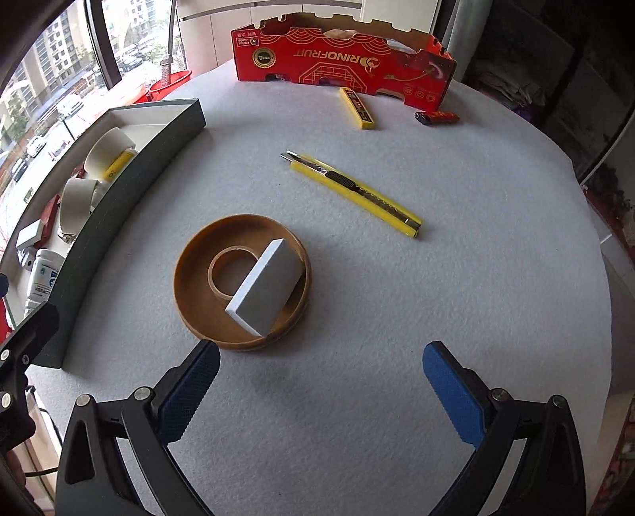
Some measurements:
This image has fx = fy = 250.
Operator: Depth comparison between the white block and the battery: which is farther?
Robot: The battery, by depth.
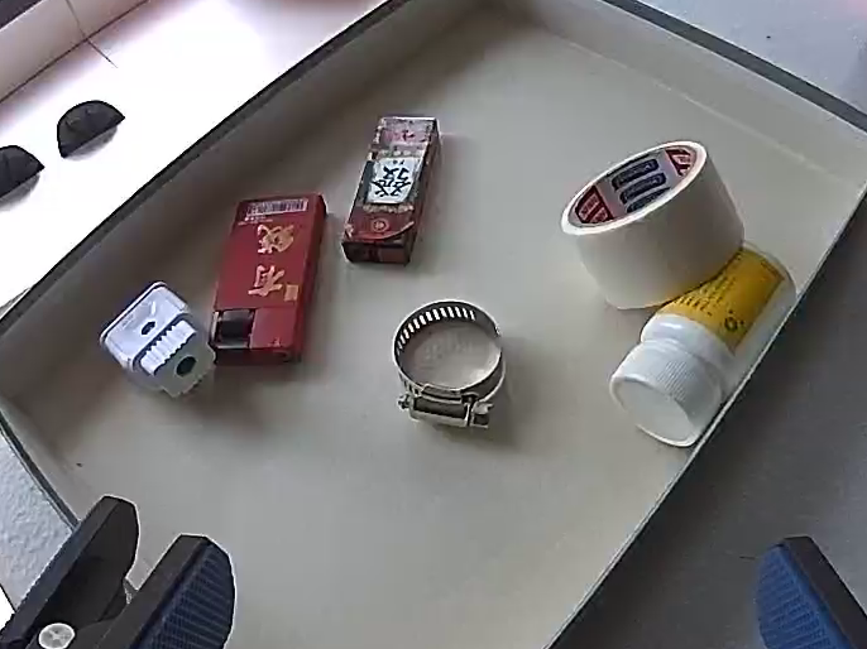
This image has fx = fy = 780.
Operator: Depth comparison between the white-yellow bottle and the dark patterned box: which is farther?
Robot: The dark patterned box, by depth.
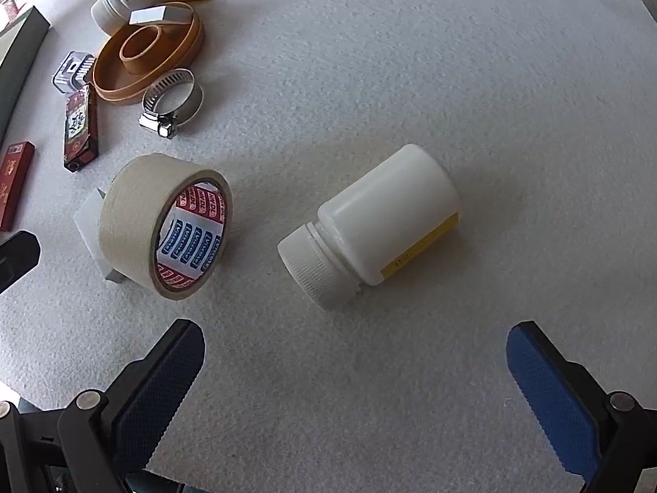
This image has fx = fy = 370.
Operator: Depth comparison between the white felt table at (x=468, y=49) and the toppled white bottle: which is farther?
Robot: The white felt table, by depth.
